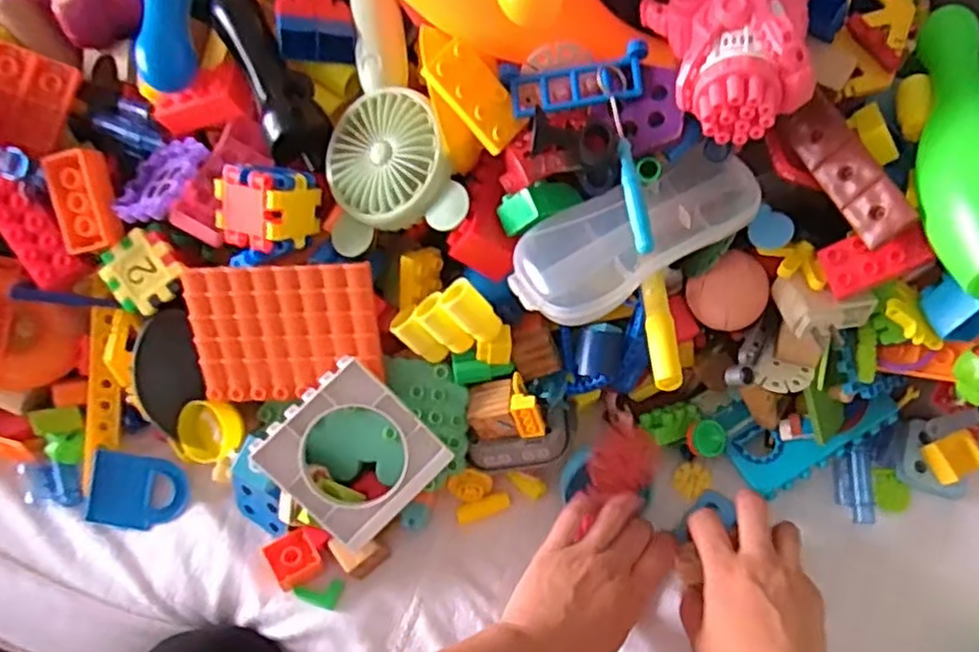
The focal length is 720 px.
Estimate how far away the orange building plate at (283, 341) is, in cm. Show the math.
Edge pixels: (192, 332), (381, 333)
Real span ≈ 12.8 cm
Apparent span = √((381 - 192)² + (333 - 332)²) = 189 px
Depth = focal length × real span / apparent span = 720 × 12.8 / 189 = 48.8 cm
